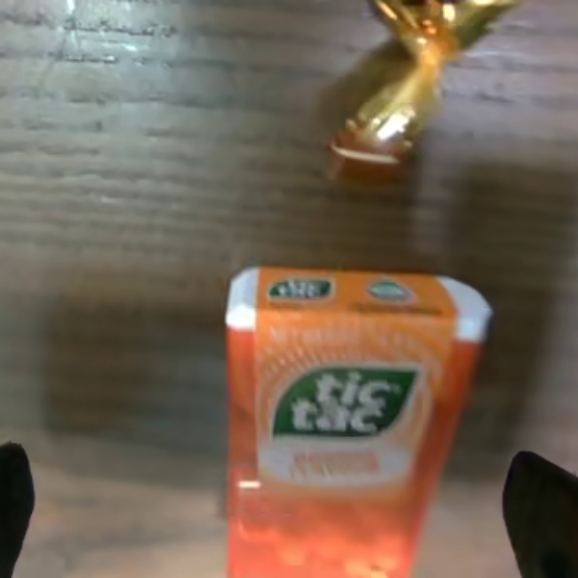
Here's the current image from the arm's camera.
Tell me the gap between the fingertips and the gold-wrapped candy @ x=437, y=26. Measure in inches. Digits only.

3.2

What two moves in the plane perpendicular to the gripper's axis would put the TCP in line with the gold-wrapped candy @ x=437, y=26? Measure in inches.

right: 0.9 / up: 3.0

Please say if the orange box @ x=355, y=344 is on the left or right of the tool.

right

